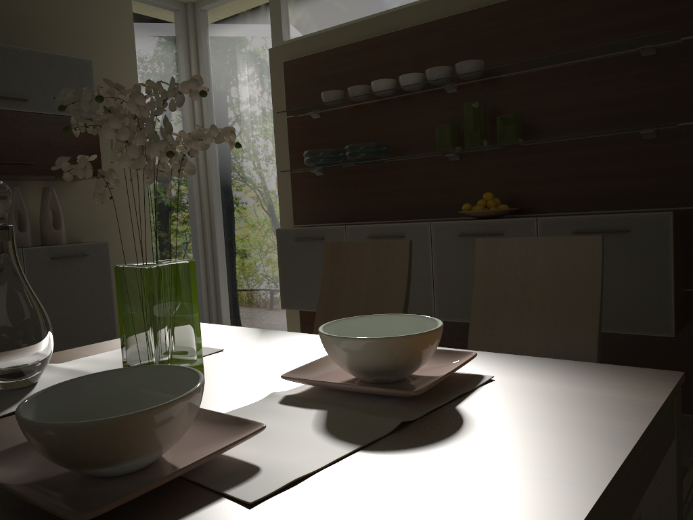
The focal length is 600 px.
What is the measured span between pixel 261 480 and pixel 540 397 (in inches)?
19.9

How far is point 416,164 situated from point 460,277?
884mm

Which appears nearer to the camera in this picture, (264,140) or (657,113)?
(657,113)

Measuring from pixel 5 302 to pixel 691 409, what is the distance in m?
3.09

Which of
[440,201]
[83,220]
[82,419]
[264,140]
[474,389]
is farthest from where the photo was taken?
[264,140]

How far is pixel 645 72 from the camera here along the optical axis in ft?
9.81

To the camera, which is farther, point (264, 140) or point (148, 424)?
point (264, 140)

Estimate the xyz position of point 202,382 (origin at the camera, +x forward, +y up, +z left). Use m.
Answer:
(0.80, -0.16, 0.19)

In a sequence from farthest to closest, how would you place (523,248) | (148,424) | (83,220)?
(83,220) → (523,248) → (148,424)

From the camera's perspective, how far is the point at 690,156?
2.91 m

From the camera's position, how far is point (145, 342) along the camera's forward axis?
110 cm

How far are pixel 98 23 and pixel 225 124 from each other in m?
1.21

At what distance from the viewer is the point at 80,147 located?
398cm

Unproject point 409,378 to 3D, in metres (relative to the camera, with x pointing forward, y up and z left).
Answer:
(1.11, -0.22, -0.12)

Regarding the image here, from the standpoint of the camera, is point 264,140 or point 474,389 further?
point 264,140

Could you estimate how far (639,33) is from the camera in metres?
2.99

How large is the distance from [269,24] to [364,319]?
13.3ft

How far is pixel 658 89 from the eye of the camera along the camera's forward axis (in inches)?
117

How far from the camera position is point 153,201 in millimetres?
4950

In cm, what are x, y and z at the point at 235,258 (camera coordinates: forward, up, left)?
(520, 1, 96)

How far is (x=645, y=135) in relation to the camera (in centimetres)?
299

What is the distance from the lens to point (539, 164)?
3.36 m

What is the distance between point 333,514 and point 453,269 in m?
2.79
